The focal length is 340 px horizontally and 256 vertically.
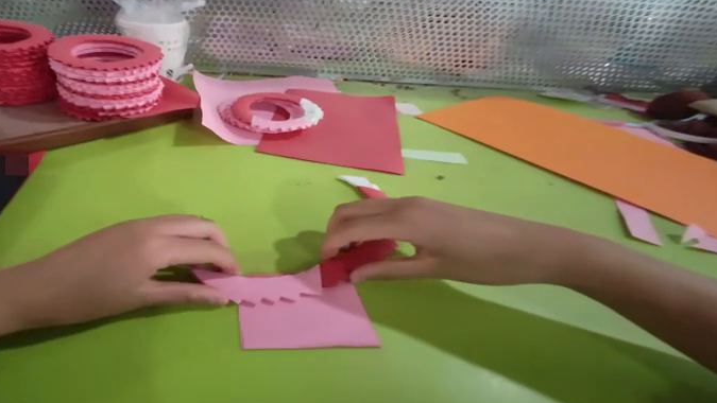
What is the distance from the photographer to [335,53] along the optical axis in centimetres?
56.4

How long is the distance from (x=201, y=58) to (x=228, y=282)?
1.650 feet

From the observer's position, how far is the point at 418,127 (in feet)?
1.507

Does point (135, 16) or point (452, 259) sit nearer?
point (452, 259)

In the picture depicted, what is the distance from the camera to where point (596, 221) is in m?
0.384

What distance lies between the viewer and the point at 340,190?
1.044ft

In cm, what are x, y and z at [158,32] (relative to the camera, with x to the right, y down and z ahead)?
(-24.2, -28.7, 35.6)

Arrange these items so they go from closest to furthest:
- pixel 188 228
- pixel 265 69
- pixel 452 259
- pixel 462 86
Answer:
pixel 188 228 → pixel 452 259 → pixel 265 69 → pixel 462 86

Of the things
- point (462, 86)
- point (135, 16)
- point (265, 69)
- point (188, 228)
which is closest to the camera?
point (188, 228)

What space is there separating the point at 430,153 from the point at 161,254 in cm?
33.2

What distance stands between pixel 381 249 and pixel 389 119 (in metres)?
0.267

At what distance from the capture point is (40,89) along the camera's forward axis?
271mm

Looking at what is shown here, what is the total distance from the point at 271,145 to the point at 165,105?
145 millimetres

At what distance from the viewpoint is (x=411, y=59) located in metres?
0.613

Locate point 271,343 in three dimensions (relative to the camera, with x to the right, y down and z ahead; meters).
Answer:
(-0.046, 0.101, 0.182)

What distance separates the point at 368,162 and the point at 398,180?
0.039m

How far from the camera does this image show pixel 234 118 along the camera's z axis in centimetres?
35.8

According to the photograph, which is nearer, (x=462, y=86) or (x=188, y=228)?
(x=188, y=228)

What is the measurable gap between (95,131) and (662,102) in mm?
827

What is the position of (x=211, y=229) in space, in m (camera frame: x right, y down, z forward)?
(-0.086, 0.023, 0.190)

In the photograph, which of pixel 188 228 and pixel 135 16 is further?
pixel 135 16

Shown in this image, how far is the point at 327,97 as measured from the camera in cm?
47.5

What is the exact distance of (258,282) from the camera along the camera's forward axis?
204 mm
